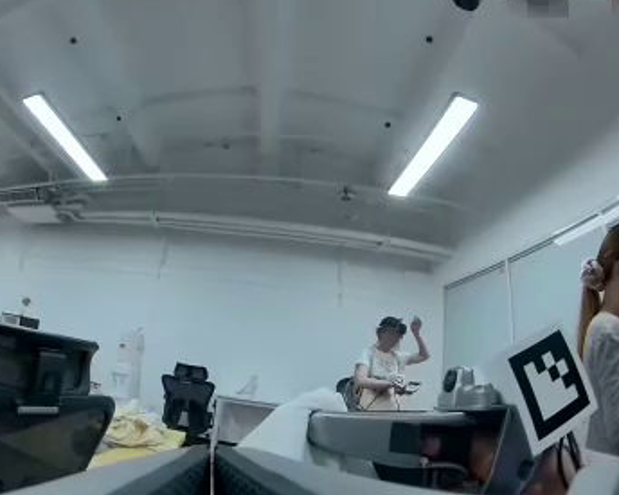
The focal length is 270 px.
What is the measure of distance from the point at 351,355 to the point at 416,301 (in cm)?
131.0

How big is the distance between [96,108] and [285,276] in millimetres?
3351

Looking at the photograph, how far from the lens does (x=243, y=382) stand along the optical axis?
3.24 m

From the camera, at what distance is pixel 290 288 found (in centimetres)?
386.7

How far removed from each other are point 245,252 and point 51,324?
332.5 centimetres

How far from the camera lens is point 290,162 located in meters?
4.01

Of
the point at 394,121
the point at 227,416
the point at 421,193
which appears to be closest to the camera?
the point at 227,416

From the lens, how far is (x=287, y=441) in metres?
0.17

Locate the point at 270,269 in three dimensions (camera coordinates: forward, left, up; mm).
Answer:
(3916, 539, -301)

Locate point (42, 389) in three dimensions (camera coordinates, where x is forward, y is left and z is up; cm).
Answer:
(33.9, 56.4, -29.5)

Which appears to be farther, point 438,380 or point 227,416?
point 438,380

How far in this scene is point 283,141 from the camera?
143.69 inches

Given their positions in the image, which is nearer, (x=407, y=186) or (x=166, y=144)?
(x=407, y=186)

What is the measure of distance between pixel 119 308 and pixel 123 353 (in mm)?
730

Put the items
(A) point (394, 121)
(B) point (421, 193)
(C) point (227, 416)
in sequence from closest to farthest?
(C) point (227, 416) < (A) point (394, 121) < (B) point (421, 193)

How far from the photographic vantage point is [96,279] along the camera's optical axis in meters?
3.23

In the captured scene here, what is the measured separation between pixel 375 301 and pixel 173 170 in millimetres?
3593

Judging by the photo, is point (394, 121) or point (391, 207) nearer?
point (394, 121)

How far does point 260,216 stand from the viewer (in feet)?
13.08

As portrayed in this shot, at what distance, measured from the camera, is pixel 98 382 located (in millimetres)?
2675

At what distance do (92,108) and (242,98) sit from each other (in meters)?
1.83

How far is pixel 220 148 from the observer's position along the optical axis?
3690 mm

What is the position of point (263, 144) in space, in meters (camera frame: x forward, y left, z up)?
(3.676, 0.551, 1.388)
